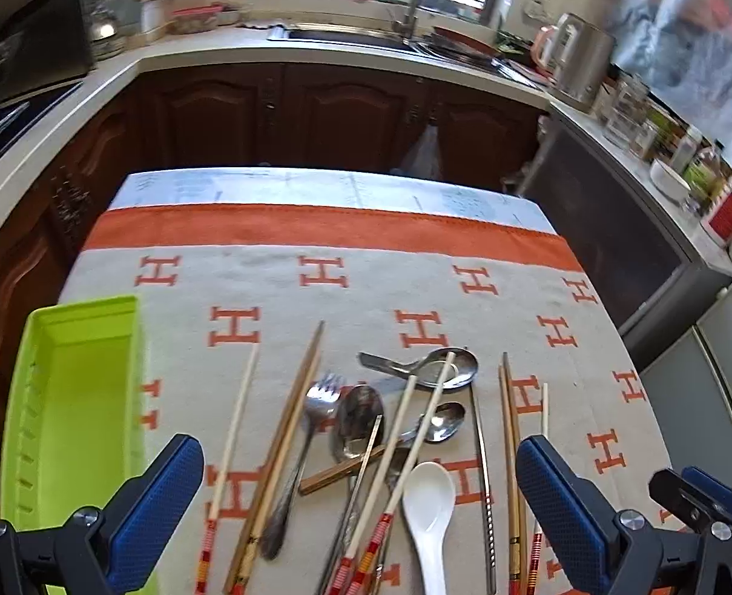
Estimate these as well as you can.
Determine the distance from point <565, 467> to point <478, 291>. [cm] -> I get 33.5 cm.
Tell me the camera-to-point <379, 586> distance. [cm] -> Somewhere near 19.8 cm.
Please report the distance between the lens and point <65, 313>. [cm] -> Roughly 24.5 cm from the viewpoint.
